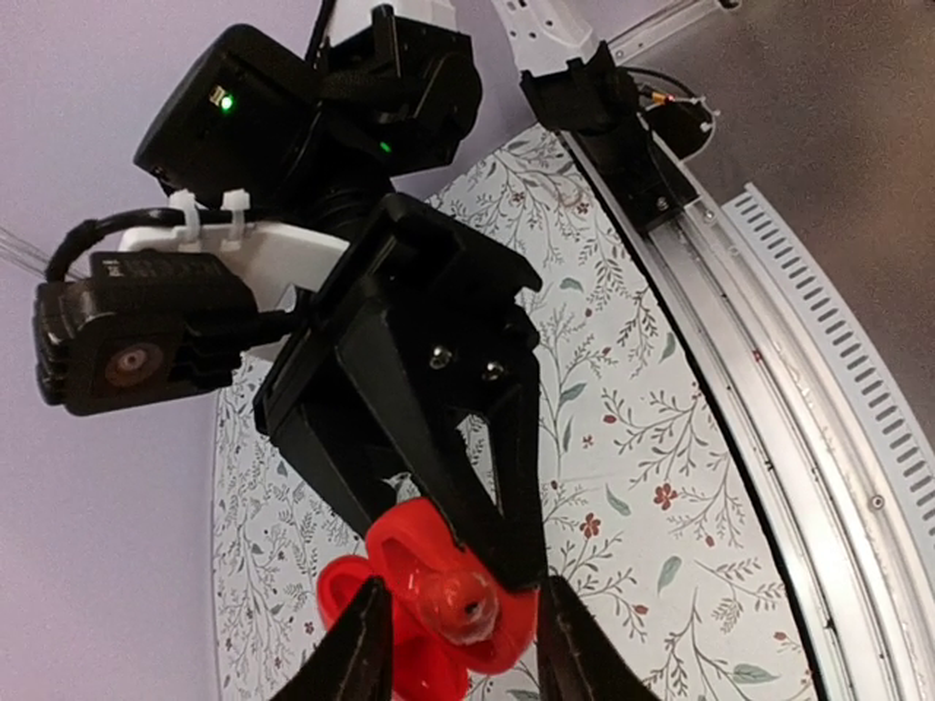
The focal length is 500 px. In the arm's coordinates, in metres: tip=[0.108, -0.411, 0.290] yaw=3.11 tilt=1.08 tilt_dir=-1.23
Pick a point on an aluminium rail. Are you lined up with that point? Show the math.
Aluminium rail: at (760, 380)
Going straight down, the gripper lands at: (489, 596)
Gap right in the image ≈ 0.074 m
Gap up in the image ≈ 0.135 m
Image right, in the arm's axes = (cos(yaw), sin(yaw)) = (cos(3.11), sin(3.11)) = (-1.000, 0.032)
Image up, in the arm's axes = (-sin(yaw), cos(yaw)) = (-0.032, -1.000)
Move = gap right × image right + gap up × image up = 0.074 × (-1.000, 0.032) + 0.135 × (-0.032, -1.000) = (-0.078, -0.133) m
Goal = tip + move = (0.108, -0.411) + (-0.078, -0.133) = (0.030, -0.544) m
Distance to move = √((-0.078)² + (-0.133)²) = 0.154 m
Lined up (within 0.02 m)? 0.154 ≥ 0.02, so no
